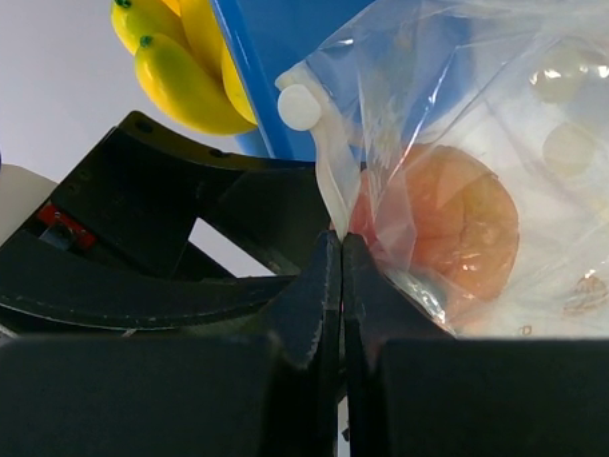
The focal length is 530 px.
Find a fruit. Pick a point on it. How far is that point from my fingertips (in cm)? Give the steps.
Where the fingertips would meet: pixel (342, 239), depth ~ 14.9 cm
Fruit: pixel (172, 79), depth ~ 25.5 cm
Forward = object depth - fingertip depth = 25.5 - 14.9 = 10.6 cm
Right of the fingertips ~ -8.4 cm
Down from the fingertips ~ -6.4 cm
Total distance = sqrt(forward**2 + right**2 + down**2) = sqrt(10.6**2 + (-8.4)**2 + (-6.4)**2) = 15.0 cm
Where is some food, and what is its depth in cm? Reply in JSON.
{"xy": [464, 219], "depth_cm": 17.3}
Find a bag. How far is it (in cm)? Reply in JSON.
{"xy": [549, 104], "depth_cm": 20.3}
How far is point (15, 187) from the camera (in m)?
0.18
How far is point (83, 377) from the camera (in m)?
0.03
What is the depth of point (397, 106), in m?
0.19
